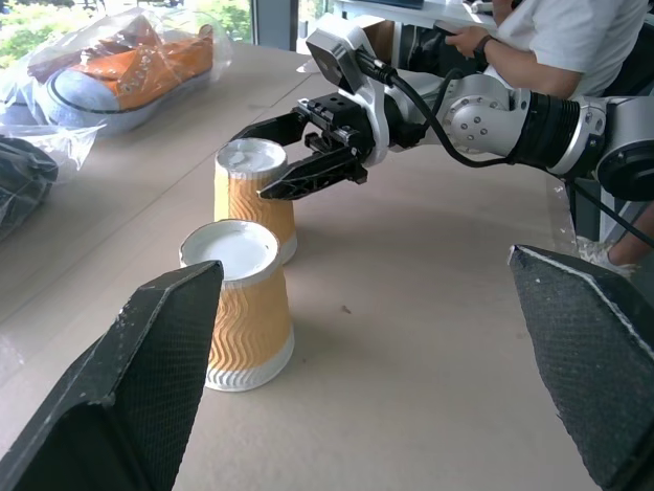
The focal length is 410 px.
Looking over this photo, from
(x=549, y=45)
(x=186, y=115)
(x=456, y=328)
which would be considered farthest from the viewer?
(x=549, y=45)

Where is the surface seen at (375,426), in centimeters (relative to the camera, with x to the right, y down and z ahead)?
(2.8, 10.6, 23.9)

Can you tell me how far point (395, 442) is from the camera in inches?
9.14

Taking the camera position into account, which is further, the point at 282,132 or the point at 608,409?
the point at 282,132

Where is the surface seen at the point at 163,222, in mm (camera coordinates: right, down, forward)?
(-149, -21, 377)

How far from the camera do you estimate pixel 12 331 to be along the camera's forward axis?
0.908 feet

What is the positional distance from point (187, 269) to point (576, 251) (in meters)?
0.376

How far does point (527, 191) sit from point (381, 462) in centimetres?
34.1

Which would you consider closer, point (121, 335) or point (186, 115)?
point (121, 335)

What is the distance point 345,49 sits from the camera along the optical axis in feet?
0.959

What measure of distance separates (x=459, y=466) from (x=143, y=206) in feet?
1.118

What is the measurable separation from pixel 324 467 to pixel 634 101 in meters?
0.343

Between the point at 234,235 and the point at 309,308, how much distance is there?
9.5 centimetres

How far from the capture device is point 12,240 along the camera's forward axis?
0.349m

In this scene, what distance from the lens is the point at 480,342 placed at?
0.289 m

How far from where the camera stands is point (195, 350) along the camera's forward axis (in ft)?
0.267

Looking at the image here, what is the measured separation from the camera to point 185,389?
76mm

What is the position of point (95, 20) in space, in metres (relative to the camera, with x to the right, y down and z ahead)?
(-0.308, -0.301, 0.548)

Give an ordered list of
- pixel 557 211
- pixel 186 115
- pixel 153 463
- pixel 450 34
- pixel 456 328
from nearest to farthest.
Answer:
pixel 153 463 → pixel 456 328 → pixel 557 211 → pixel 186 115 → pixel 450 34

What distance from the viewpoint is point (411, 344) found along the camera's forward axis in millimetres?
286

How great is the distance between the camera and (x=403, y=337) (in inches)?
11.43

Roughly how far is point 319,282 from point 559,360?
0.823 feet
